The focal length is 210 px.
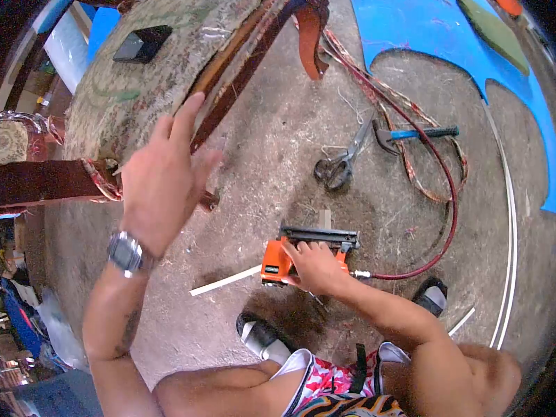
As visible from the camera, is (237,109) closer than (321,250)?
No

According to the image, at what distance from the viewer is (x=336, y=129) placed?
0.53m

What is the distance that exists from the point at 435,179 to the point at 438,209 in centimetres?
8.1

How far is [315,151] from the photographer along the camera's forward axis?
0.54 metres

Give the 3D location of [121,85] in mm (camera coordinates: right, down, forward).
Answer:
(-257, -208, 239)

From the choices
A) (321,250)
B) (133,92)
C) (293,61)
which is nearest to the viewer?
(133,92)

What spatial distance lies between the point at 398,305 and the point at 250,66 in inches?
17.01

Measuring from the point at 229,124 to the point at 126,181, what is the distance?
20.13 inches

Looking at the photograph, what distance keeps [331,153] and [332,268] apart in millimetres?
299

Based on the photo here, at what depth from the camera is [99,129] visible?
241 mm

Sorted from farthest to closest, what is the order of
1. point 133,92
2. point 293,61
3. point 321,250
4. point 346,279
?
point 293,61 → point 321,250 → point 346,279 → point 133,92

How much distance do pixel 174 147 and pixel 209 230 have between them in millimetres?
486

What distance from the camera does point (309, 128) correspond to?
548 mm

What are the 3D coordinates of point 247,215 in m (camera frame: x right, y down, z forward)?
(-0.083, 0.019, 0.581)

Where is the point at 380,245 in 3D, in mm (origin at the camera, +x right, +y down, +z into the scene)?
(261, 92, 491)

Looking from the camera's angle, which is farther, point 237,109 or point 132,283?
point 237,109

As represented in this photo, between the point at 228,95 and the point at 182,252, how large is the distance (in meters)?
0.54

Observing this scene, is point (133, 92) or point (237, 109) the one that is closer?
point (133, 92)

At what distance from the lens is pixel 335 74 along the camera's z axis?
1.762ft

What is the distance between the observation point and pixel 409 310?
0.905 feet

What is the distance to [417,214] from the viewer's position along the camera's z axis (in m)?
0.47

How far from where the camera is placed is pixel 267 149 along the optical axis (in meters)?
0.57

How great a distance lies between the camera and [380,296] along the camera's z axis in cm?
30.8
